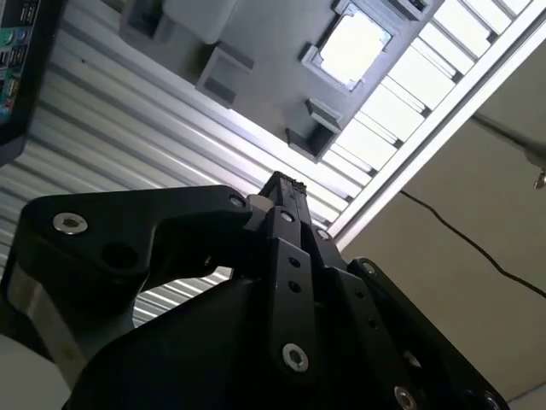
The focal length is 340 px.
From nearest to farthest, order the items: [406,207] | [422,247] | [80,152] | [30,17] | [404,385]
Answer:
[404,385]
[30,17]
[80,152]
[406,207]
[422,247]

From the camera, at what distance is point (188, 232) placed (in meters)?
0.095

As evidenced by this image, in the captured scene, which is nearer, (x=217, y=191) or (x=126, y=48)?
(x=217, y=191)

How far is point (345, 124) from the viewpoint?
0.331 metres

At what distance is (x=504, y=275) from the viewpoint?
1.527m

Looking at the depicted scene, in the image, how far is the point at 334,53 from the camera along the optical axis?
0.931ft

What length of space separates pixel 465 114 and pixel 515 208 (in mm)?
1325

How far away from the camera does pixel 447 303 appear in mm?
1679

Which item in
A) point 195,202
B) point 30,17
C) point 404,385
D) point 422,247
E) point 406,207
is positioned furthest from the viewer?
point 422,247

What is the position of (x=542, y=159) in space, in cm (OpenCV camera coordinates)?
(37.5, -6.3, 46.4)

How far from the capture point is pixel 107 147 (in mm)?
346

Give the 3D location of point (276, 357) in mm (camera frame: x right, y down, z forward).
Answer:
(1, 27, 60)

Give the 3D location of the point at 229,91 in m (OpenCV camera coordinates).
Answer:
(-0.040, -0.104, 0.312)

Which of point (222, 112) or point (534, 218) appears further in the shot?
point (534, 218)

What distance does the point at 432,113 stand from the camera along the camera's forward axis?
334mm

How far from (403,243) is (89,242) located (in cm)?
153.6

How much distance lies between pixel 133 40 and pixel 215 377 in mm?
309

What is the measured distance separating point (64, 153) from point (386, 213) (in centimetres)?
124.7

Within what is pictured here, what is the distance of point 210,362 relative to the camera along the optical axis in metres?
0.062

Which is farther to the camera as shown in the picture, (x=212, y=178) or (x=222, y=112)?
(x=212, y=178)

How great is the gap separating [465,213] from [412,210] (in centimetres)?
22.4

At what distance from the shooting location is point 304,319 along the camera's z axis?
7.3cm
